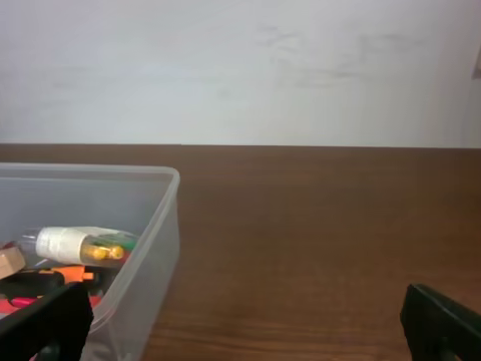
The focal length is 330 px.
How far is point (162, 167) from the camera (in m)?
0.325
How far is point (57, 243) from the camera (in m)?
0.298
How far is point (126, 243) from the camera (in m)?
0.324
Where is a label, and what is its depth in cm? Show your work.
Pixel: (59, 240)
Edges: (57, 261), (64, 228)
Size in pixels = √((64 − 57)² + (261 − 228)²) = 34 px
Actual size ≈ 3.1 cm
Distance = focal length × actual size / size in pixels = 330 × 3.1 / 34 = 30.1 cm
